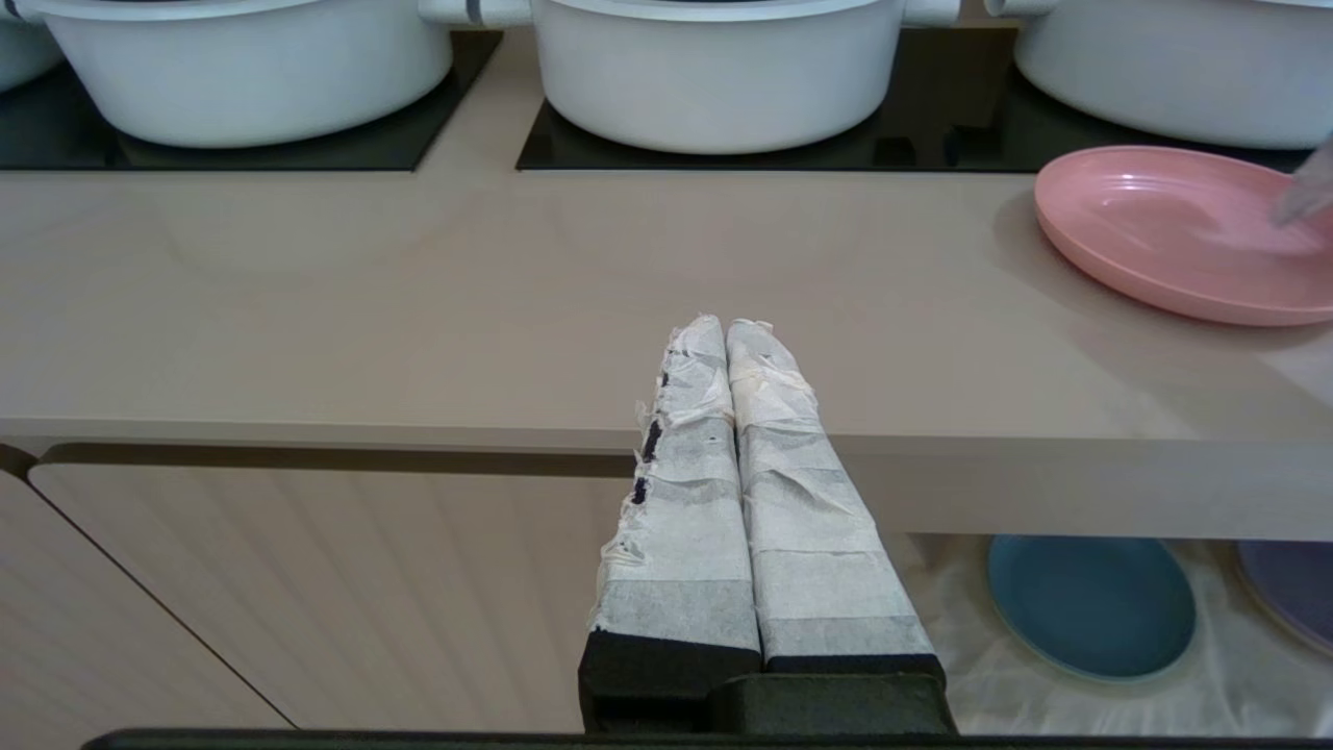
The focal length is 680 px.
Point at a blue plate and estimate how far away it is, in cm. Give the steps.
Location: (1095, 597)
Edges: (996, 606), (1195, 611)
Size in the image = √((1195 − 996)² + (611 − 606)²) = 199 px
True size ≈ 18.4 cm
Distance from the camera = focal length × true size / size in the image = 680 × 18.4 / 199 = 62.9 cm
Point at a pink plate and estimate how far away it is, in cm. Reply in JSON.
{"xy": [1150, 211], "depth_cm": 45.4}
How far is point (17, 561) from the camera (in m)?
0.370
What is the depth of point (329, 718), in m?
0.517
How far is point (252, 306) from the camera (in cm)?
37.7
